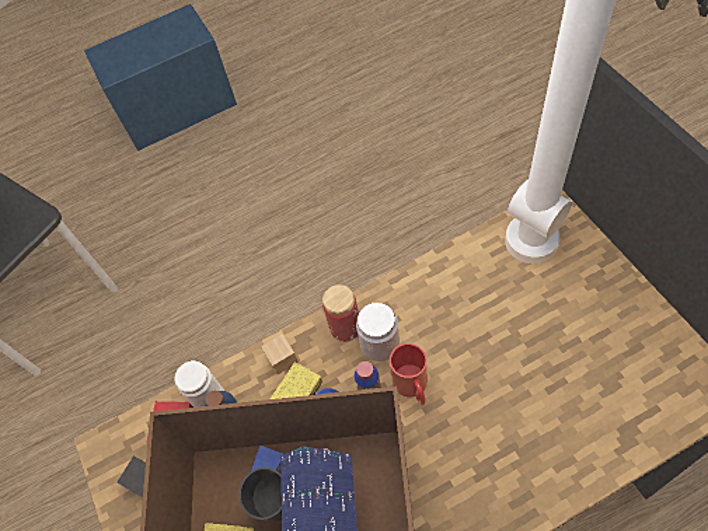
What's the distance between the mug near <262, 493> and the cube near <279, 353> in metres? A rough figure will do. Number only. 0.3
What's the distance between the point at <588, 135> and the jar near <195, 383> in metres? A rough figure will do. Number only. 0.9
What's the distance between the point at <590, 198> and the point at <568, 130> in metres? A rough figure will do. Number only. 0.3
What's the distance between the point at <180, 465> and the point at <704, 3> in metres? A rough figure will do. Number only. 1.2
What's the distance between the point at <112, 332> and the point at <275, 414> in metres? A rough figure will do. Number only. 1.4
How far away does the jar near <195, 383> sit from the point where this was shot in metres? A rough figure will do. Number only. 1.2
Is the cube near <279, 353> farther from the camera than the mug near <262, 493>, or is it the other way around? cube
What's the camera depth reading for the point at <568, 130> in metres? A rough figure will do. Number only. 1.1
